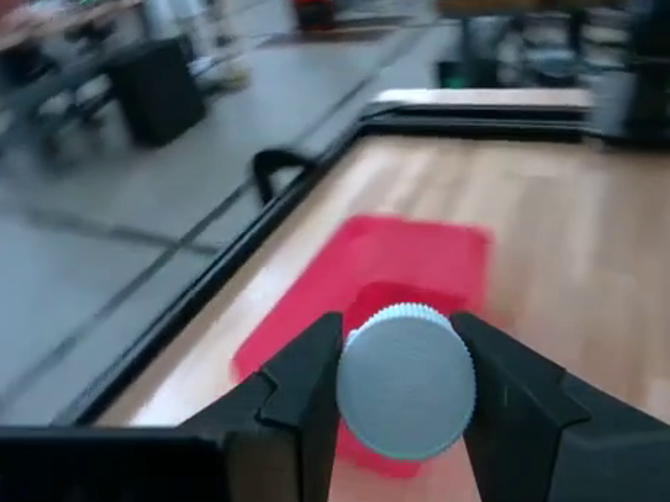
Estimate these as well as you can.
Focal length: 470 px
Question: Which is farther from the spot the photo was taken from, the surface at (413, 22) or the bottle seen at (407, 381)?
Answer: The surface at (413, 22)

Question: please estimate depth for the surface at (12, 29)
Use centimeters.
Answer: 288.6 cm

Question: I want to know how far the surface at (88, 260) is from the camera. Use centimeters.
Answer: 232.0 cm

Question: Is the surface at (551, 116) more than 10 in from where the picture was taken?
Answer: Yes

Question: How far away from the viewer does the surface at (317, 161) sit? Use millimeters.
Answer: 619 mm

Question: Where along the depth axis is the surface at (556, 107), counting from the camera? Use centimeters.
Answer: 63.7 cm

